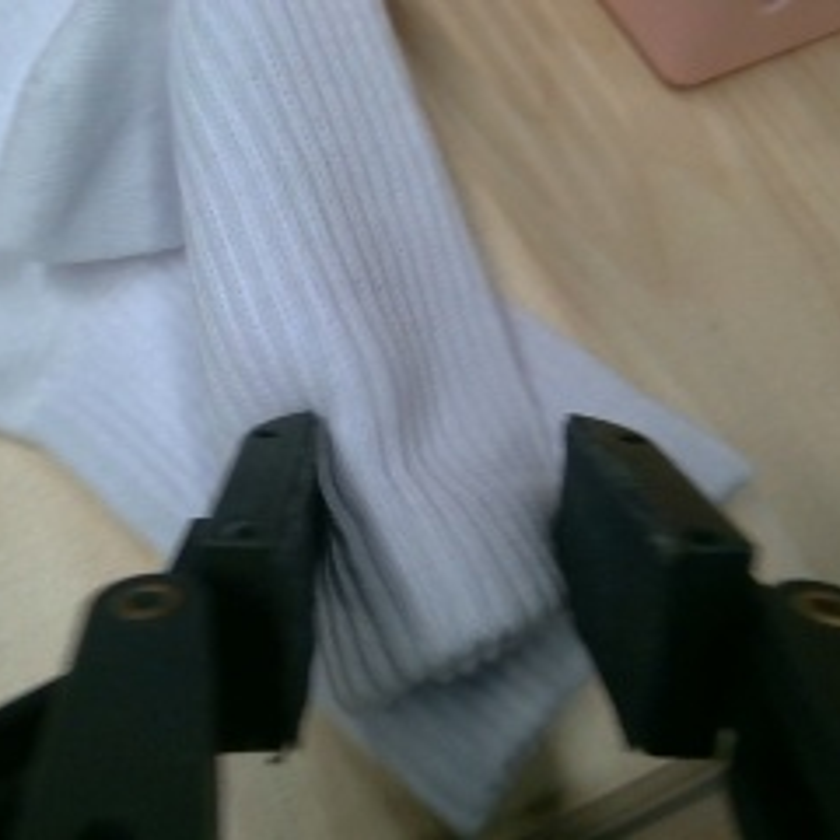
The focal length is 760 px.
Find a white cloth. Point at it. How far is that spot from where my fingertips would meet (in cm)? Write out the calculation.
Where the fingertips would meet: at (427, 464), depth ≈ 11.2 cm
White cloth: at (103, 253), depth ≈ 11.6 cm
Ahead = object depth - fingertip depth = 11.6 - 11.2 = 0.4 cm
Right of the fingertips ≈ -4.9 cm
Down from the fingertips ≈ -3.2 cm
Distance = √(ahead² + right² + down²) = √(0.4² + (-4.9)² + (-3.2)²) = 5.9 cm
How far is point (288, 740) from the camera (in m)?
0.074
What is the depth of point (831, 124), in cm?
14.6
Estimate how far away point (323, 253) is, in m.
0.098
